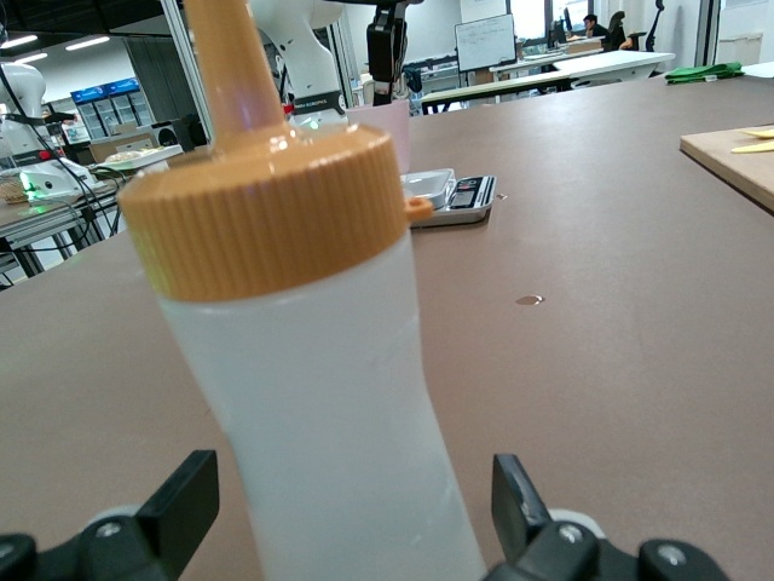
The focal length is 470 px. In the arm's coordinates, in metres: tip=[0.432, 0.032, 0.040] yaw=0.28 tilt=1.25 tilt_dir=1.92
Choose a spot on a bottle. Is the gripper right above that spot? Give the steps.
Bottle: at (272, 242)
Where the gripper would land: (386, 552)
Offset right in the image ≈ 0.012 m, after correcting for the viewing angle (in raw pixels, the point is left of the landing spot)
Offset up in the image ≈ -0.056 m, after correcting for the viewing angle (in raw pixels, the point is above the landing spot)
Image right, in the arm's axes = (cos(yaw), sin(yaw)) = (cos(0.28), sin(0.28)) = (0.961, 0.276)
Image up, in the arm's axes = (-sin(yaw), cos(yaw)) = (-0.276, 0.961)
Move = offset right × image right + offset up × image up = 0.012 × (0.961, 0.276) + (-0.056) × (-0.276, 0.961) = (0.027, -0.051) m
Goal = tip + move = (0.432, 0.032) + (0.027, -0.051) = (0.459, -0.019) m
Distance to move = √(0.027² + (-0.051)²) = 0.058 m
Lined up (within 0.02 m)? 0.058 ≥ 0.02, so no
